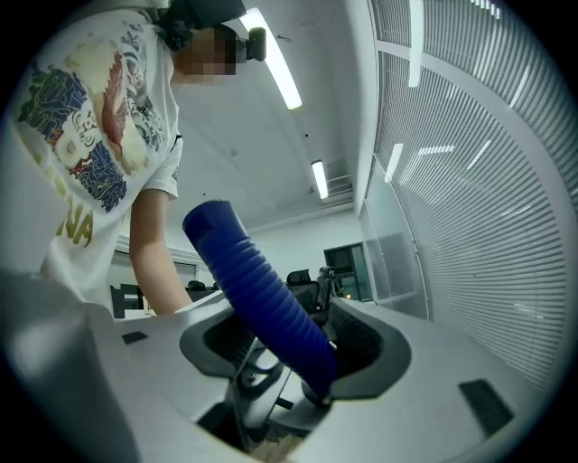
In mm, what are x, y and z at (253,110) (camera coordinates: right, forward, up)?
(-681, 1865, 2096)

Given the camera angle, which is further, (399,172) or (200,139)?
(200,139)

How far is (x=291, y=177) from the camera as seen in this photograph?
3.551m

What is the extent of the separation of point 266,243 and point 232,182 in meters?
2.305

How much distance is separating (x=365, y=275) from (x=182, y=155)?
5593 millimetres

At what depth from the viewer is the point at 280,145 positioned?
2.625 m

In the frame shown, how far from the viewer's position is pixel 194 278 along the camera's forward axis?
4115mm

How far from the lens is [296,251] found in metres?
4.283

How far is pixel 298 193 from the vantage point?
416.1cm

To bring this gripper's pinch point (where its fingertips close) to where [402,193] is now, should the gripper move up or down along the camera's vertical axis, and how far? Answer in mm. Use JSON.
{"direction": "up", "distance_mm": 439}

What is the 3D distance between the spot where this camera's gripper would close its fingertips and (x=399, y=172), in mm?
1598

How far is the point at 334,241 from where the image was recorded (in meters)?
4.009

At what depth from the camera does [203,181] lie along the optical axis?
3016mm

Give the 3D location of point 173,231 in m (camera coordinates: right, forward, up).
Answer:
(-3.829, 3.582, -0.025)

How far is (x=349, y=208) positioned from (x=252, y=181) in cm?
299.1

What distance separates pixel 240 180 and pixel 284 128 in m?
1.677

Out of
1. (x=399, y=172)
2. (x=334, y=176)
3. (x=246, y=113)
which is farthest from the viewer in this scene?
(x=334, y=176)

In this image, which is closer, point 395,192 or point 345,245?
point 395,192

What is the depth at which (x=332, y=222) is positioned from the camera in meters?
4.137

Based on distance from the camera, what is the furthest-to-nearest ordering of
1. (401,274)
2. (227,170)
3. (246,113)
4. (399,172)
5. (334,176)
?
1. (334,176)
2. (227,170)
3. (246,113)
4. (401,274)
5. (399,172)

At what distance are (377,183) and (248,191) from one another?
3190 mm

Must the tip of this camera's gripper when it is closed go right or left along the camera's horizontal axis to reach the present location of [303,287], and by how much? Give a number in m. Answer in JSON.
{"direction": "right", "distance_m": 0.146}

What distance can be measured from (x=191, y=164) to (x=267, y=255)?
3449mm

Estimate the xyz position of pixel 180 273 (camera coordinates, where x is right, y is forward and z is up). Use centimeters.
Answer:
(-368.6, 362.1, -139.1)

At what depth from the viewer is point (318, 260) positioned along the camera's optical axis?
403.2 cm

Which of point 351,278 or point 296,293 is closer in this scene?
point 296,293

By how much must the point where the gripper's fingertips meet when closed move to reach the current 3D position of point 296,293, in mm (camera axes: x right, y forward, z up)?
(59, 1495, -720)
